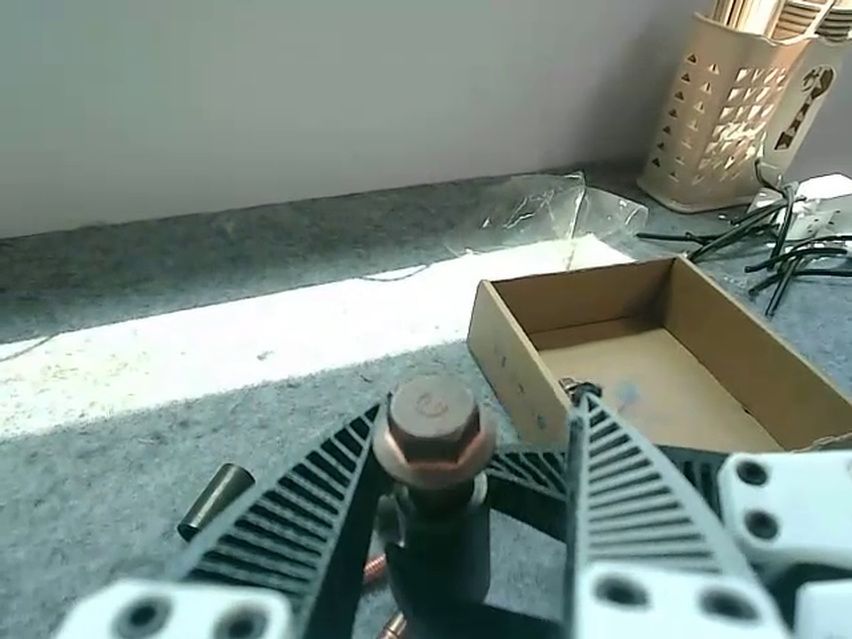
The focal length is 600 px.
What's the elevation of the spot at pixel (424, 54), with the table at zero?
About 0.112 m.

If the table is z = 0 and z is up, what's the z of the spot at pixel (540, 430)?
About 0.021 m.

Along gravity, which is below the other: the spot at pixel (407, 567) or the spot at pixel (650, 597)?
The spot at pixel (407, 567).

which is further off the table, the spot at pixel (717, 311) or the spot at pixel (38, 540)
The spot at pixel (717, 311).

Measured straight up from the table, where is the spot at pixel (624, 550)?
About 0.176 m.

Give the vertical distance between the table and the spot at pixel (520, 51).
About 0.113 m.

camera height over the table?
About 0.247 m.

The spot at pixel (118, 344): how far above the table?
About 0.000 m.

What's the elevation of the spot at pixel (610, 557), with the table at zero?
About 0.176 m.

